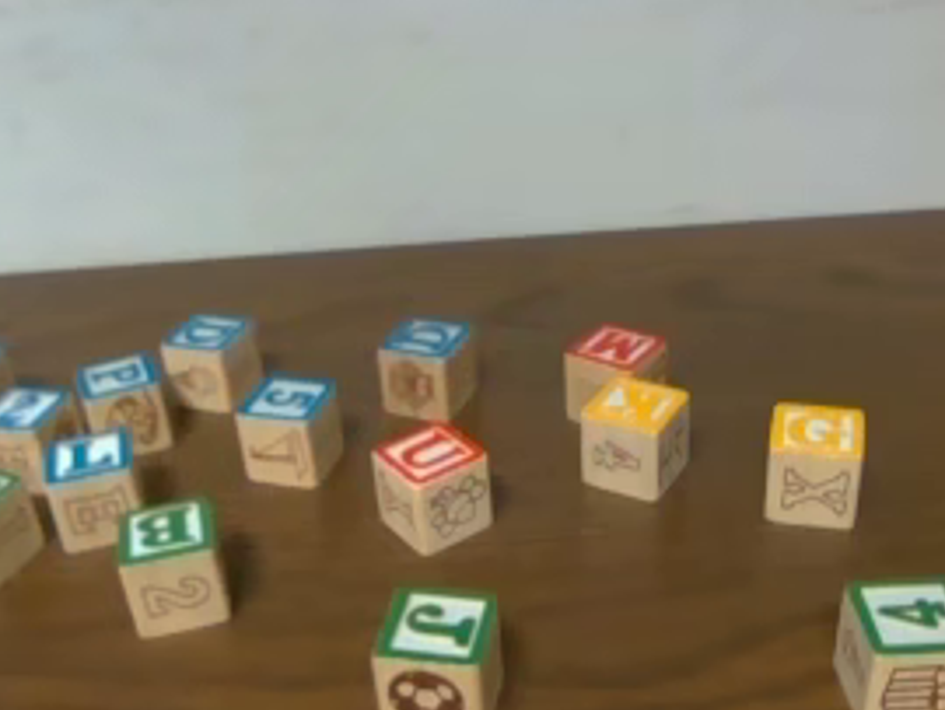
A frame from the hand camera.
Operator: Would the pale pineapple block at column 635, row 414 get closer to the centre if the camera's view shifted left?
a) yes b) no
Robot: b
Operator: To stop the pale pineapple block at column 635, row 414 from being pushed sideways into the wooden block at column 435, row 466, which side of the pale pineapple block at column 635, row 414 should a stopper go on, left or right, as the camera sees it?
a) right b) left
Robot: b
